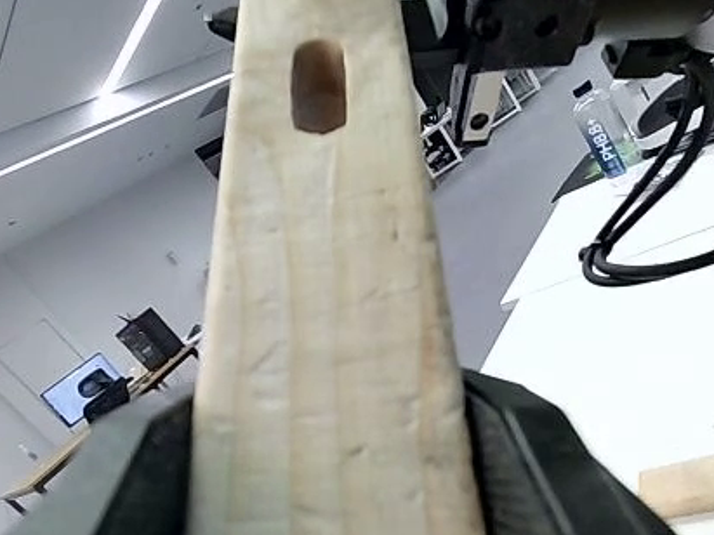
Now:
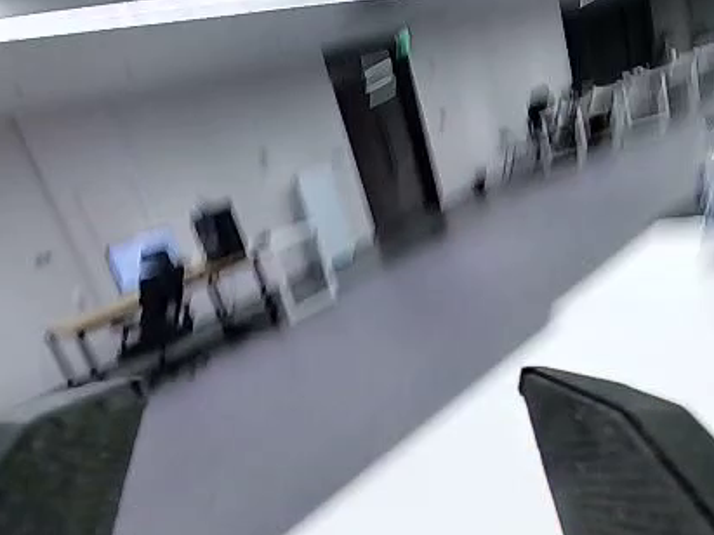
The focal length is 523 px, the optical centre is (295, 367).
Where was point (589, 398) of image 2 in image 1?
on the gripper
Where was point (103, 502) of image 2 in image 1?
on the gripper
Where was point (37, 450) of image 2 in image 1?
on the gripper
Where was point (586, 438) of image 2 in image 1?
on the gripper
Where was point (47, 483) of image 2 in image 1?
on the gripper
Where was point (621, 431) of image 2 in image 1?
on the gripper
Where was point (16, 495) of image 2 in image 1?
on the gripper
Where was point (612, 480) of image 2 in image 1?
on the gripper
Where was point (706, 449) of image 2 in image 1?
on the gripper
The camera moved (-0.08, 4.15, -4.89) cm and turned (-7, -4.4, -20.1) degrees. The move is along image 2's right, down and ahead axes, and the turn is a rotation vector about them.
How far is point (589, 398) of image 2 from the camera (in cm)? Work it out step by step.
Match in image 1: it moves with the camera, so can't triangulate
Estimated depth ≈ 7.6 cm
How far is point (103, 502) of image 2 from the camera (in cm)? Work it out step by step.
Match in image 1: it moves with the camera, so can't triangulate
Estimated depth ≈ 8.0 cm
